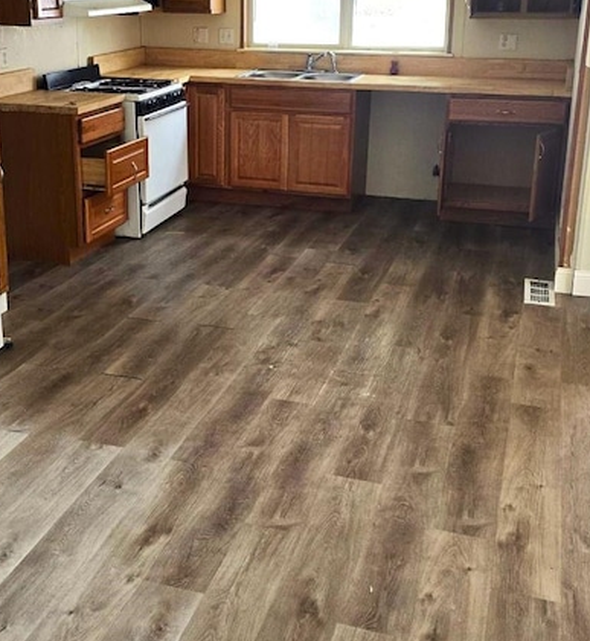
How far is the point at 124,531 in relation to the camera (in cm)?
250

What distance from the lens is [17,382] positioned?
11.2 ft

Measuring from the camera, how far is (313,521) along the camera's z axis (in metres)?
2.59

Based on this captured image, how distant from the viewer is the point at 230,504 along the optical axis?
265 cm

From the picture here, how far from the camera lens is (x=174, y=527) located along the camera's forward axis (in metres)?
2.53

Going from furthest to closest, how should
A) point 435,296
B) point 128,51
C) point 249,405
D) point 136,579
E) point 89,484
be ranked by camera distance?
point 128,51, point 435,296, point 249,405, point 89,484, point 136,579

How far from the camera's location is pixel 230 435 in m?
3.05

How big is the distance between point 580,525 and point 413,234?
10.1 feet

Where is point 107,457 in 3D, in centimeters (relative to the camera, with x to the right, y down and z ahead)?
(-61, 44, 289)

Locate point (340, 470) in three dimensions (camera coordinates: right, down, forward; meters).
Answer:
(0.14, 0.47, 2.86)

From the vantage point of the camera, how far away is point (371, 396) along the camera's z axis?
3374 millimetres

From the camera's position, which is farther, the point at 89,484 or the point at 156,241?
the point at 156,241

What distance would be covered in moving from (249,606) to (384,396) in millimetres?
1304

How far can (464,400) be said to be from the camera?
336 centimetres

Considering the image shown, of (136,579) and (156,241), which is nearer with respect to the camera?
(136,579)

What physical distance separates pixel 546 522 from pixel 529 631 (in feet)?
1.64

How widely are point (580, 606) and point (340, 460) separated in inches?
35.1

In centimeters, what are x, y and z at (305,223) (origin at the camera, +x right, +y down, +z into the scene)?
(7, -62, 567)

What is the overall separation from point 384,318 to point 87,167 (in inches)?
70.0

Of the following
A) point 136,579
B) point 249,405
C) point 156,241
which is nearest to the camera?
point 136,579

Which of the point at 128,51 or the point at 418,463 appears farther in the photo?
the point at 128,51

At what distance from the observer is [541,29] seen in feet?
18.5

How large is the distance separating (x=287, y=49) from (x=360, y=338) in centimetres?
306
